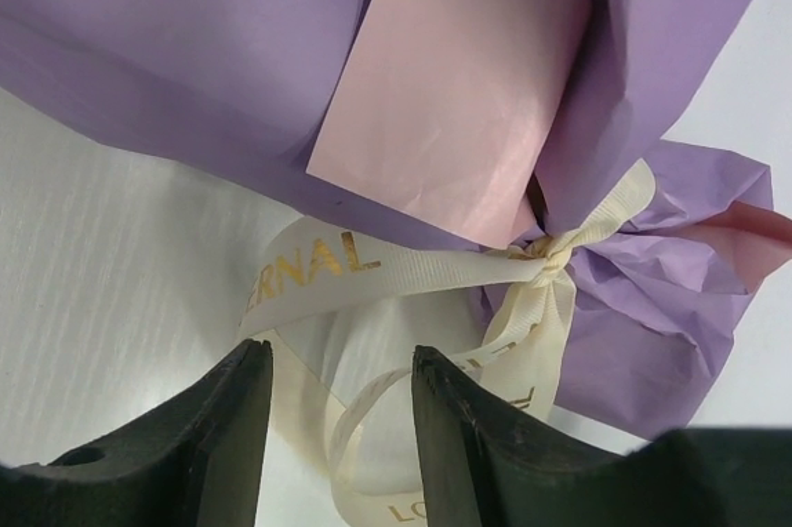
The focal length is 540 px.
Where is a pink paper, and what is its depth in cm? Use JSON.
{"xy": [440, 115], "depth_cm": 9.5}
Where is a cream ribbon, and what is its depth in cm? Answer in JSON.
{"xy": [520, 352], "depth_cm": 15.6}
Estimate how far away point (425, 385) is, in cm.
12.0
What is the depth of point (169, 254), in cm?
17.1
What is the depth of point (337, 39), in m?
0.091
